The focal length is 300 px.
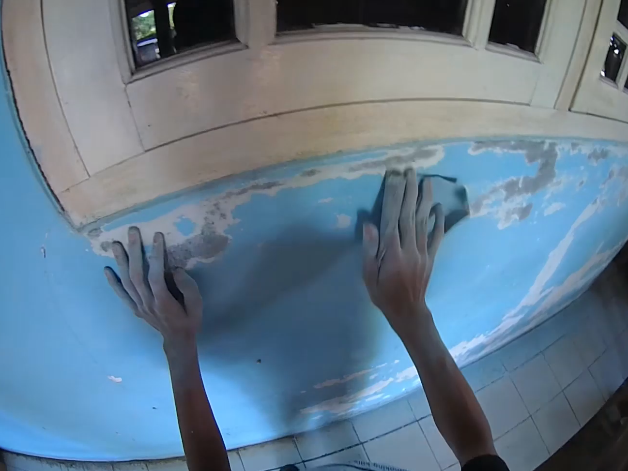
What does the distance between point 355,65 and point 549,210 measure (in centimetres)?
49.1

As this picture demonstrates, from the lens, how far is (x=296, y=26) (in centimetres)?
18.8

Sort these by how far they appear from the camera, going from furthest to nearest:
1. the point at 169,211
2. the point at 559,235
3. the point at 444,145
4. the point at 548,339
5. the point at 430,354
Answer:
the point at 548,339, the point at 559,235, the point at 430,354, the point at 444,145, the point at 169,211

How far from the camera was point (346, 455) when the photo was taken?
1.089 metres

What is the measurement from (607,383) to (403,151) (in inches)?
87.24

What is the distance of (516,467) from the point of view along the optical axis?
0.832 meters

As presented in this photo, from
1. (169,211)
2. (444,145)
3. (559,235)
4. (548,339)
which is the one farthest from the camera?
(548,339)

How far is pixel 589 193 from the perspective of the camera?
0.454 m

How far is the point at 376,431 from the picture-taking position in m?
1.193

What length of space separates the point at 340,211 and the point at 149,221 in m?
0.197

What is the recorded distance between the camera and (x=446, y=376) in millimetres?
306

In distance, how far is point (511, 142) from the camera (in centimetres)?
29.7

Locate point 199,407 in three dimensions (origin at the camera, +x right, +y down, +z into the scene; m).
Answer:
(-0.168, 0.226, 0.335)

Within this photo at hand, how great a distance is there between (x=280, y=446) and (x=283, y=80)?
59.71 inches

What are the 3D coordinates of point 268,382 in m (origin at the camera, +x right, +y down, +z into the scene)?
(-0.116, 0.332, 0.620)

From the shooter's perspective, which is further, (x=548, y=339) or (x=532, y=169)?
(x=548, y=339)

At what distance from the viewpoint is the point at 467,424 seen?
11.27 inches

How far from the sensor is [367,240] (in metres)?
0.306

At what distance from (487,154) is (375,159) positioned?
0.151m

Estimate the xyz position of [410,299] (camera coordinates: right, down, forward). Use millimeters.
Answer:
(107, 72, 318)

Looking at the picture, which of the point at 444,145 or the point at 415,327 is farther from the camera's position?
the point at 415,327

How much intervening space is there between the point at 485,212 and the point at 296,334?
36.2 centimetres
